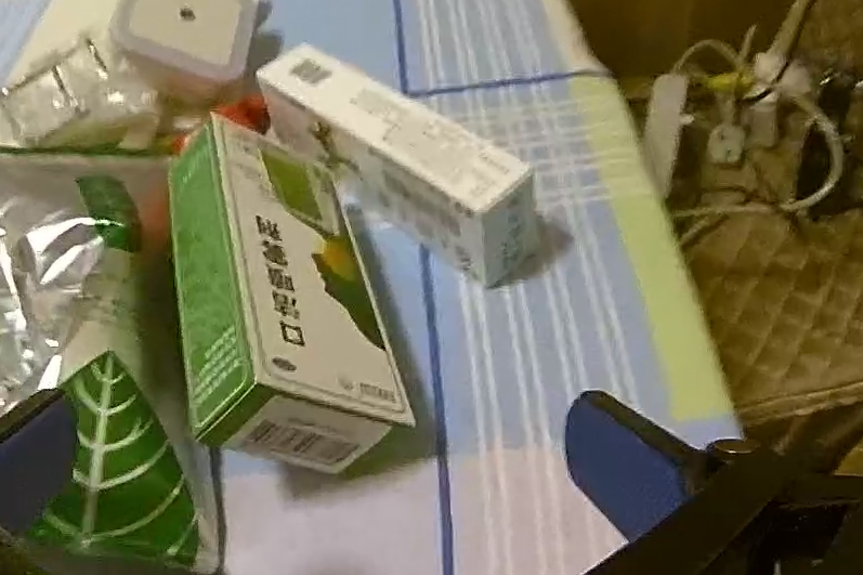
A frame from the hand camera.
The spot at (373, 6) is 0.0 cm above the table.
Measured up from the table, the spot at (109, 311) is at 4.3 cm.
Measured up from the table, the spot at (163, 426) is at 2.5 cm.
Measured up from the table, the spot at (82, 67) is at 4.7 cm.
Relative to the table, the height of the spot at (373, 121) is 3.6 cm.
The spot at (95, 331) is 4.4 cm above the table.
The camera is 22.7 cm above the table.
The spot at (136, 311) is 3.7 cm above the table.
